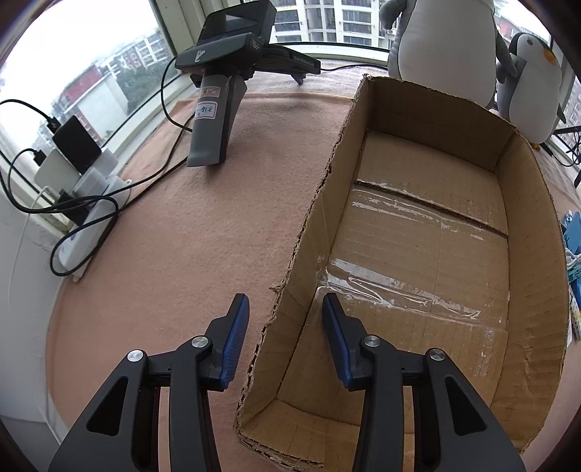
the spot at pixel (405, 181) distance to camera:
15.8 centimeters
larger camera distance the spot at pixel (122, 345) or the spot at pixel (469, 295):
The spot at pixel (122, 345)
lens-to-spot at pixel (117, 272) distance:
16.5 centimeters
closer: the spot at pixel (319, 194) or the spot at pixel (383, 245):
The spot at pixel (319, 194)
Euclidean distance the spot at pixel (405, 181) to the spot at pixel (117, 272):
27.0 centimeters
distance from the spot at pixel (469, 295) to the spot at pixel (122, 345):
26.9 centimeters
the spot at pixel (244, 374) camera range:
11.8 centimeters
